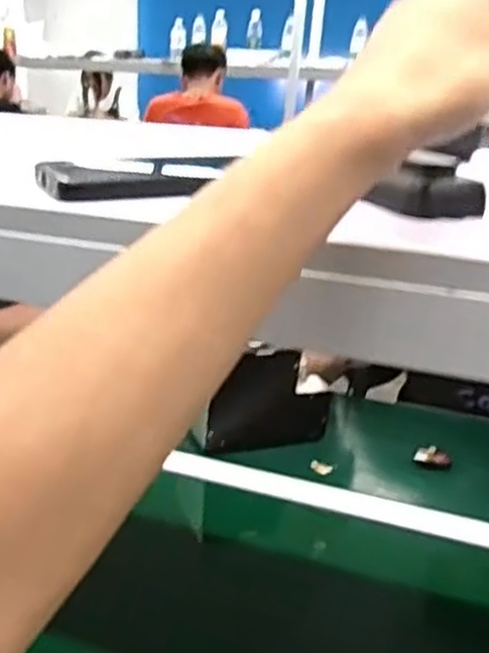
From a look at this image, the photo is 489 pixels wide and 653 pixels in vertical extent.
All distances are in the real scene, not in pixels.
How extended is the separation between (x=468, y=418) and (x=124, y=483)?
934 mm

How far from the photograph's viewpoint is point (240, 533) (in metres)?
1.061

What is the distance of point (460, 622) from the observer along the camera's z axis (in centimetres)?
110.7

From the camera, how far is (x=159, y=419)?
226 millimetres

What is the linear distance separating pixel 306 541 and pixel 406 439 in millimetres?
218

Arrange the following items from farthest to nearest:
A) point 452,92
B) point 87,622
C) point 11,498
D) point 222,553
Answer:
point 222,553
point 87,622
point 452,92
point 11,498

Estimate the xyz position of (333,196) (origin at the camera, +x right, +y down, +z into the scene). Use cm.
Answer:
(3.0, -4.4, 25.9)

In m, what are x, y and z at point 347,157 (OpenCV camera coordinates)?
(0.034, -0.056, 0.255)

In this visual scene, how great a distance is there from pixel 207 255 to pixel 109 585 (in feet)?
2.698

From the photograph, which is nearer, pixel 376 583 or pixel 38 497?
pixel 38 497

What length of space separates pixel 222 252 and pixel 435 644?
3.496 ft

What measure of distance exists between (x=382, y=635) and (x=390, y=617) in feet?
0.103

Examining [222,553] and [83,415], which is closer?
[83,415]

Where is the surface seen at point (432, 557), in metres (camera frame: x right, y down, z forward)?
(0.280, 0.352, 1.097)

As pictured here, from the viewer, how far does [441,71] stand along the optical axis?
273 millimetres

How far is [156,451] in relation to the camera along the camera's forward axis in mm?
232

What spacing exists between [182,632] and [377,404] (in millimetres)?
451

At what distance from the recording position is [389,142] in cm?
26.5

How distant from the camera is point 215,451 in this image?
92.5 centimetres

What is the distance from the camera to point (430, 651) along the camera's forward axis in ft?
3.652

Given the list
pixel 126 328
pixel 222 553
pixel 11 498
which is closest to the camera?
pixel 11 498

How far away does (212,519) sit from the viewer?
1.031m
